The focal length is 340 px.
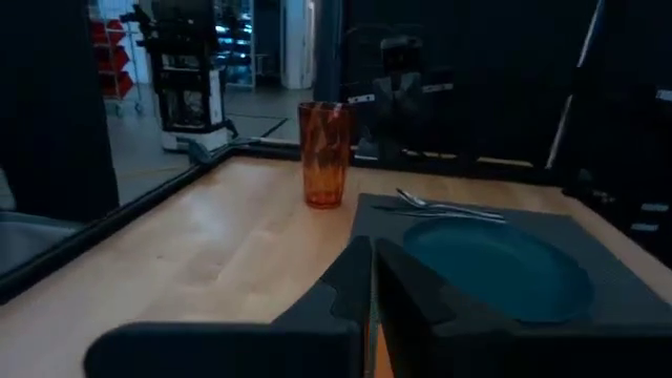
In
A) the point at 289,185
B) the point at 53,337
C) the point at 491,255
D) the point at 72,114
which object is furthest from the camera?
the point at 72,114

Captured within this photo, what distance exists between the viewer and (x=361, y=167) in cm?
75.7

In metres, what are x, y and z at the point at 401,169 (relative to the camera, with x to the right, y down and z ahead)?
(0.137, -0.050, 0.743)

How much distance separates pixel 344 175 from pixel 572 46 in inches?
26.96

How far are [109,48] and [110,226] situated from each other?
4220 millimetres

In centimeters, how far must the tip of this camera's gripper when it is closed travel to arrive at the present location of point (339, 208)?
45.1

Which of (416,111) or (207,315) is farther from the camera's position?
(416,111)

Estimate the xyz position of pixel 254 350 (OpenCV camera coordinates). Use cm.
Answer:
(-0.9, 1.6, 3.5)

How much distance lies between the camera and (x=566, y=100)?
846 millimetres

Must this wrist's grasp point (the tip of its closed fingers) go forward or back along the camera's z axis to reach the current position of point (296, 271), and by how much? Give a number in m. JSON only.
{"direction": "forward", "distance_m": 0.285}

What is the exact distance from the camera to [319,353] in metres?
0.035

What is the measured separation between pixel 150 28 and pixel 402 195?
316.4 centimetres

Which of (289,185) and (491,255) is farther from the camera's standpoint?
(289,185)

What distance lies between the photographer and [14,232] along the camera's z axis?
6.505 feet

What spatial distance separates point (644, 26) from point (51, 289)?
1104mm

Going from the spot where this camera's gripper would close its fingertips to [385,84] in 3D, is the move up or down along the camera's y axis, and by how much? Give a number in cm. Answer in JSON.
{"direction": "up", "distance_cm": 19.6}

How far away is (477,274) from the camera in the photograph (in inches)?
15.15

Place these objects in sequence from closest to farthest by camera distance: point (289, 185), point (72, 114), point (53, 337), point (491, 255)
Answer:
point (53, 337)
point (491, 255)
point (289, 185)
point (72, 114)

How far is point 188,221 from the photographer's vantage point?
0.493 meters

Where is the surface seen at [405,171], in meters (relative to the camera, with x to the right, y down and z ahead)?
(0.146, -0.046, 0.743)

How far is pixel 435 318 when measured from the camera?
0.059m

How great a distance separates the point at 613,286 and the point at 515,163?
0.517m

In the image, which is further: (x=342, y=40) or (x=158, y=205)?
(x=342, y=40)

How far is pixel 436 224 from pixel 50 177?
2.125m

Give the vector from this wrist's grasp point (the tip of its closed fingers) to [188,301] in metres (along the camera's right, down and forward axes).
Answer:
(-0.160, 0.090, 0.228)

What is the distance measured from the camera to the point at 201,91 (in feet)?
9.968

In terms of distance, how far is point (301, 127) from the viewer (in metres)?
0.524
